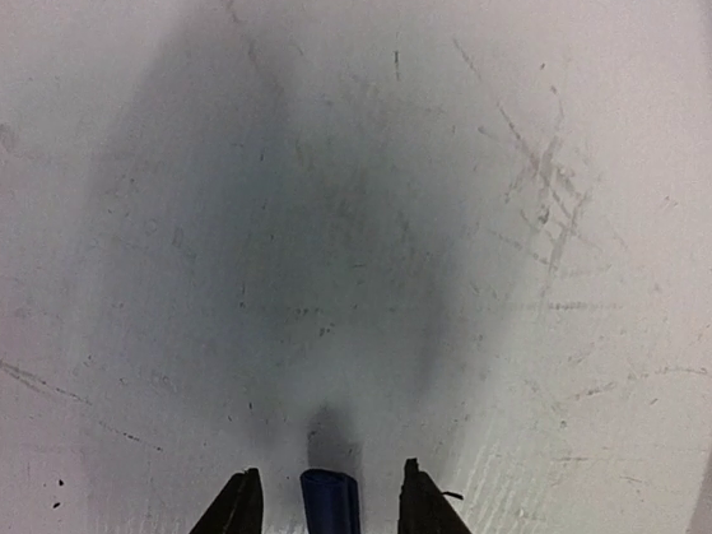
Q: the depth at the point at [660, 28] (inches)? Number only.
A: 5.5
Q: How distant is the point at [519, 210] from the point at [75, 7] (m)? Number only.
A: 0.152
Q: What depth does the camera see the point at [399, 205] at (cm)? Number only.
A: 11.4
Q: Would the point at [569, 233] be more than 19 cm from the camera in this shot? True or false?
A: false
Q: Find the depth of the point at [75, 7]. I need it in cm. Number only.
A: 9.9
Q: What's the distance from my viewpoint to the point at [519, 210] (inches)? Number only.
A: 4.8
